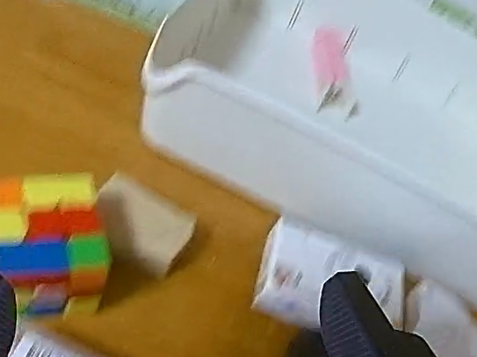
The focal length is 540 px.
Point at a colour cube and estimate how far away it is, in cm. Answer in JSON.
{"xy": [50, 240], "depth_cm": 24.7}
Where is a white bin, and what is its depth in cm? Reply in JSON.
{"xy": [347, 161], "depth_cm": 30.1}
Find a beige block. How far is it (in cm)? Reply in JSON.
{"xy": [149, 227], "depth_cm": 30.0}
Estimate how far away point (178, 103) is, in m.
0.328
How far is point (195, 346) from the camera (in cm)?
28.3
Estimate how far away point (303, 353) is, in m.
0.268
